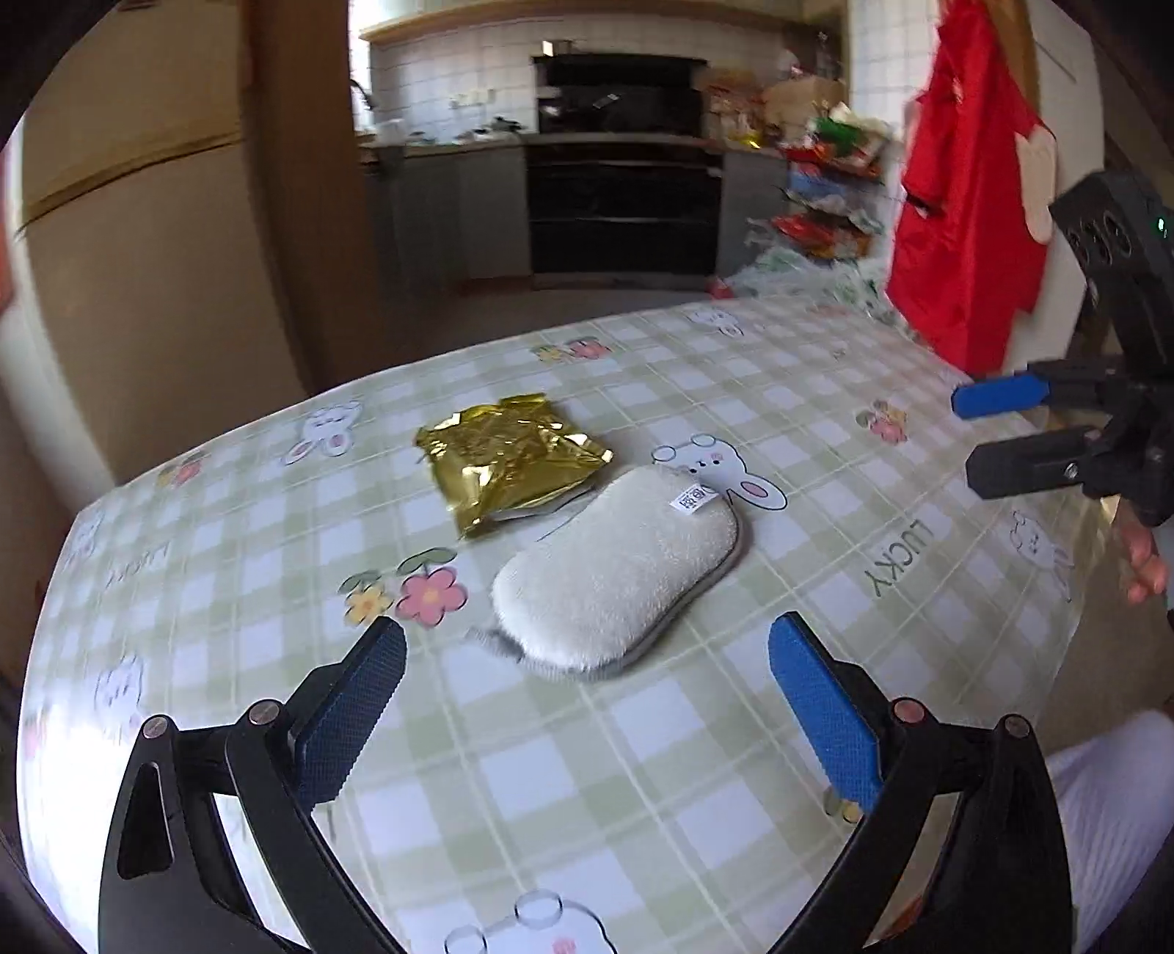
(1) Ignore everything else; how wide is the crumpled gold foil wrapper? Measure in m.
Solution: 0.105 m
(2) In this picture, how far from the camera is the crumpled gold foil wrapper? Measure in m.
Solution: 0.291 m
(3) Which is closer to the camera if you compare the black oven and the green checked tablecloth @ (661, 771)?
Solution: The green checked tablecloth
